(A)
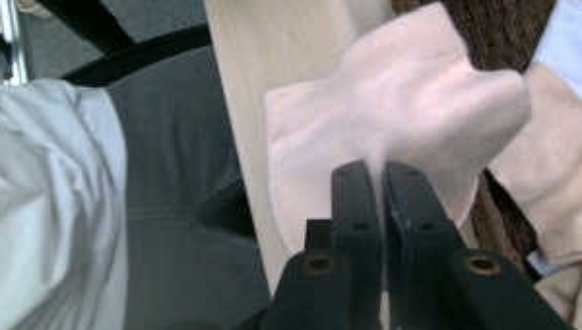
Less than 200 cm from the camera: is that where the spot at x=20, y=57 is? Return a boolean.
True
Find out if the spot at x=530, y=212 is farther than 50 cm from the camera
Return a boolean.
False
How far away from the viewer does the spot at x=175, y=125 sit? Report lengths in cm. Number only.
47.7
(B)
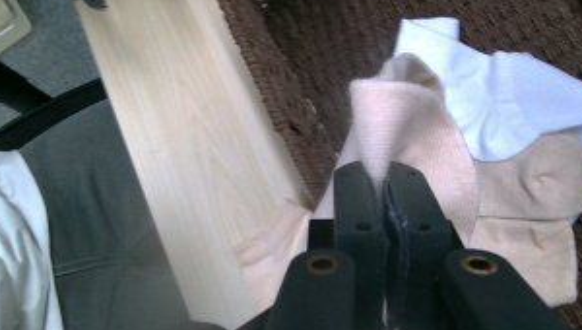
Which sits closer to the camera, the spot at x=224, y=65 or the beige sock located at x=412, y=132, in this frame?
beige sock located at x=412, y=132
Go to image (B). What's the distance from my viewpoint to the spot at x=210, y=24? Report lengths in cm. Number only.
40.8
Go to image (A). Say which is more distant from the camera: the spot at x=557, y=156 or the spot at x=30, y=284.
spot at x=30, y=284
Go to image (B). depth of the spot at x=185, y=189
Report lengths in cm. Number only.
38.5
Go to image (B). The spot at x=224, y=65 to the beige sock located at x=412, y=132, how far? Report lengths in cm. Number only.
29.5
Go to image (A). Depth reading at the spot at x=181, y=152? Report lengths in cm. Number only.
47.7
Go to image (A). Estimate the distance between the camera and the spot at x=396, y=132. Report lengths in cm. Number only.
12.8
